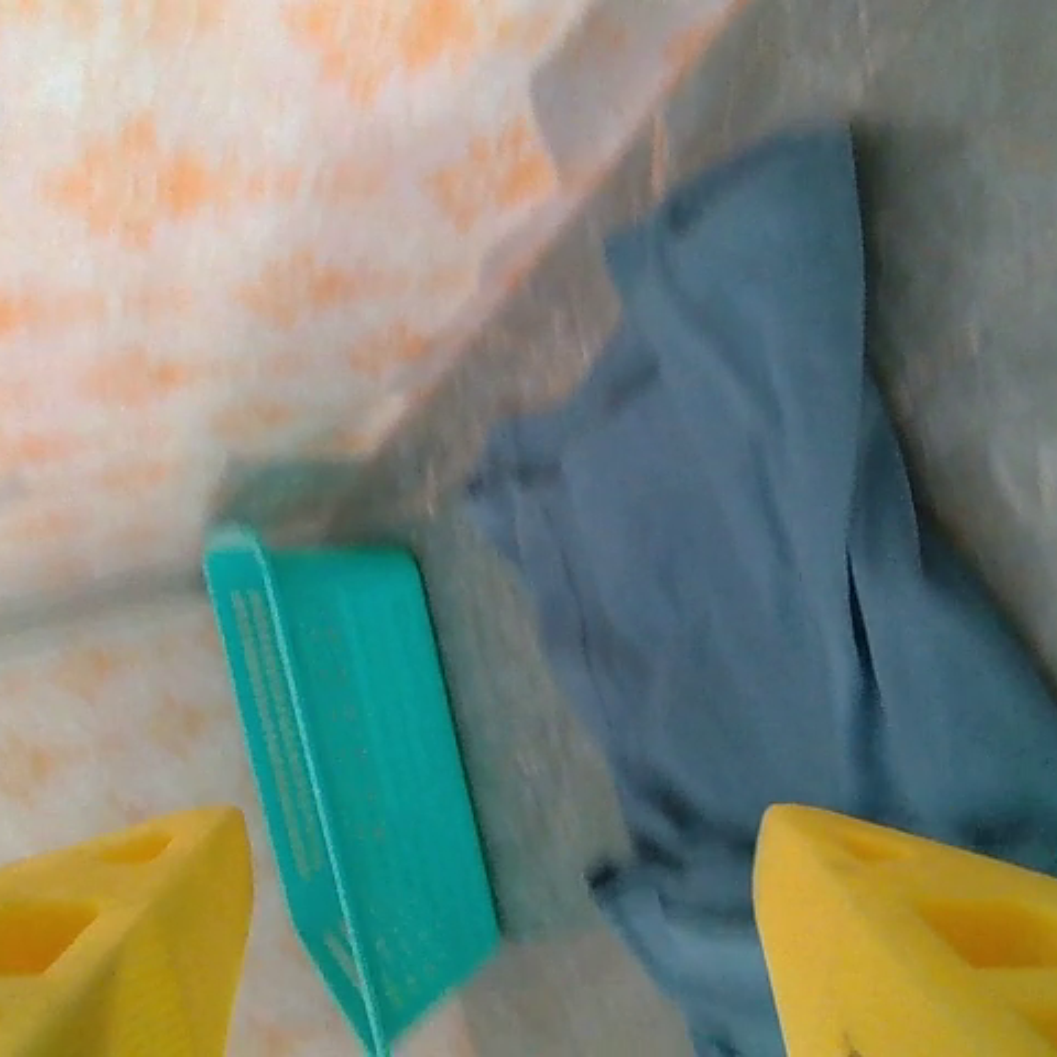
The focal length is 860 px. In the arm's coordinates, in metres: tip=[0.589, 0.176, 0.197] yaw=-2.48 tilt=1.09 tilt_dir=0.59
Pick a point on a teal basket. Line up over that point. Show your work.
Teal basket: at (357, 749)
Where the gripper would land: right of the picture
Gap right in the picture ≈ -0.351 m
Gap up in the picture ≈ -0.252 m
Picture right, in the arm's axes = (cos(yaw), sin(yaw)) = (cos(-2.48), sin(-2.48)) = (-0.789, -0.614)
Picture up, in the arm's axes = (-sin(yaw), cos(yaw)) = (0.614, -0.789)
Move = gap right × picture right + gap up × picture up = -0.351 × (-0.789, -0.614) + (-0.252) × (0.614, -0.789) = (0.122, 0.414) m
Target = tip + move = (0.589, 0.176) + (0.122, 0.414) = (0.711, 0.590) m
Length of the move = √(0.122² + 0.414²) = 0.432 m
Lined up before the move (within 0.02 m)? 0.432 ≥ 0.02, so no
